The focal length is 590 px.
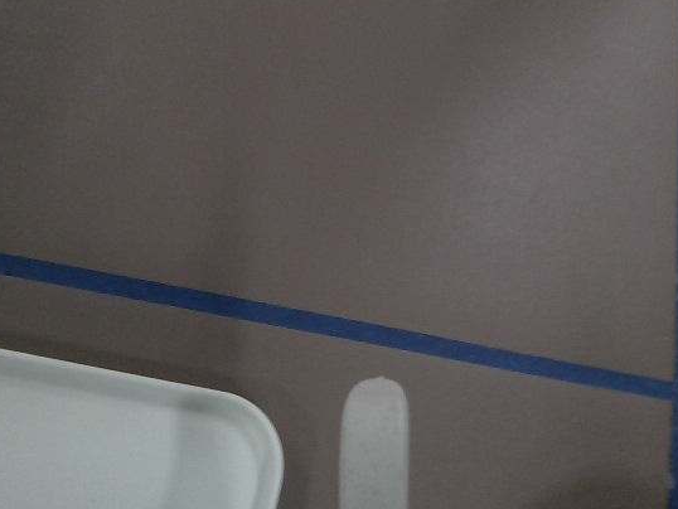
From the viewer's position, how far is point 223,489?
10.07 inches

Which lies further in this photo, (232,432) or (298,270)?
(298,270)

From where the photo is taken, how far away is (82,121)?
0.958 feet

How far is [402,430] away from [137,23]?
25.4 cm

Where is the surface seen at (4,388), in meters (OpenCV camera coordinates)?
(-0.147, 0.059, 0.253)

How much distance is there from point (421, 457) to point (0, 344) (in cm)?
19.9

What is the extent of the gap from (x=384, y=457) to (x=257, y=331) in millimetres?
125

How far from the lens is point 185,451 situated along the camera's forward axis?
0.257 metres

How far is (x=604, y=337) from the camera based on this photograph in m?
0.303

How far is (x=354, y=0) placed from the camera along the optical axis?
1.094ft

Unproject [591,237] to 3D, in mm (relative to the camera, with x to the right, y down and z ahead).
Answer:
(135, -9, 317)

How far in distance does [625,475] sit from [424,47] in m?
0.247

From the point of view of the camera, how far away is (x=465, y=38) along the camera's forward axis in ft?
1.108

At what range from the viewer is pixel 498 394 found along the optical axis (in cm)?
28.7

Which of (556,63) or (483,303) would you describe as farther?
(556,63)

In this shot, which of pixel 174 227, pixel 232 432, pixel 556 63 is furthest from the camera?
pixel 556 63

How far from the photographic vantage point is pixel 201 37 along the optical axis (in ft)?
1.029

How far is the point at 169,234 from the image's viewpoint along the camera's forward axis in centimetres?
28.3

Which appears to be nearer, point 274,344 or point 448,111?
point 274,344

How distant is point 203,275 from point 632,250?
22.7 cm

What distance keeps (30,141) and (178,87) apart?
77mm

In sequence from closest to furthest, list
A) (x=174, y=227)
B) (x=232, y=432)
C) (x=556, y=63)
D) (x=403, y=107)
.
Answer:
(x=232, y=432), (x=174, y=227), (x=403, y=107), (x=556, y=63)

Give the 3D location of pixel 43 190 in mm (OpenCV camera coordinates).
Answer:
(-142, -31, 280)
